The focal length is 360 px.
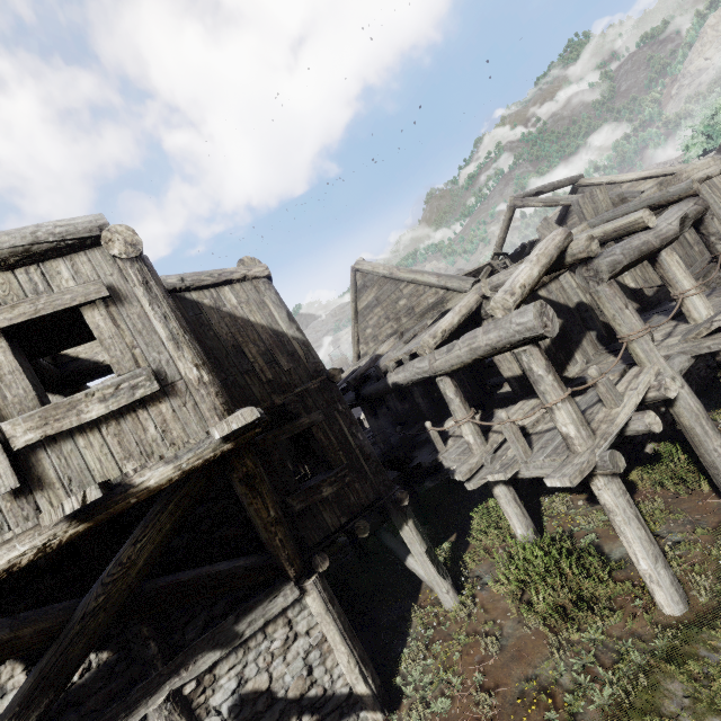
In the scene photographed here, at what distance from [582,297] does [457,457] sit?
5337 mm

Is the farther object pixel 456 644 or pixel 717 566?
pixel 456 644

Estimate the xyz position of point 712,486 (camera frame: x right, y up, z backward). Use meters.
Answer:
(6.70, -2.39, -6.86)

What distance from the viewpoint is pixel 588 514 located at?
7.75 metres

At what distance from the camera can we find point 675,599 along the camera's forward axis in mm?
5199

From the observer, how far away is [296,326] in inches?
294

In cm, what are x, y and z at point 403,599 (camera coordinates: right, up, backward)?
(102, -564, -849)

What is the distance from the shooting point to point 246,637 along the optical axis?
18.4 feet

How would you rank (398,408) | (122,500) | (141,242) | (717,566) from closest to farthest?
(122,500), (141,242), (717,566), (398,408)

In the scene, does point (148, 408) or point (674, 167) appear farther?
point (674, 167)

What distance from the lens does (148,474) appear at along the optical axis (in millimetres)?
3791

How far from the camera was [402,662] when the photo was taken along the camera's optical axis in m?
6.77

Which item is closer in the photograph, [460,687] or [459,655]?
[460,687]

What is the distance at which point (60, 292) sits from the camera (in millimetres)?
3926

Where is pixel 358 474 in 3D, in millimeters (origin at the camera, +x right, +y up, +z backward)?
(-34, -2310, -7281)

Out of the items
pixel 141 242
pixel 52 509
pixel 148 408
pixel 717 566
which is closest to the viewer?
pixel 52 509

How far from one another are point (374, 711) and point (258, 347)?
21.7 feet

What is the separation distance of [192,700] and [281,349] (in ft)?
18.2

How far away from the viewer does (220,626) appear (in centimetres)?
552

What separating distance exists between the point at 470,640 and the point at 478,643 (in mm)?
153

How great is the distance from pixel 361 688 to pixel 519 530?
413 cm

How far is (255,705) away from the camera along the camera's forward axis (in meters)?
5.49

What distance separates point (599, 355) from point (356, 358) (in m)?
9.68
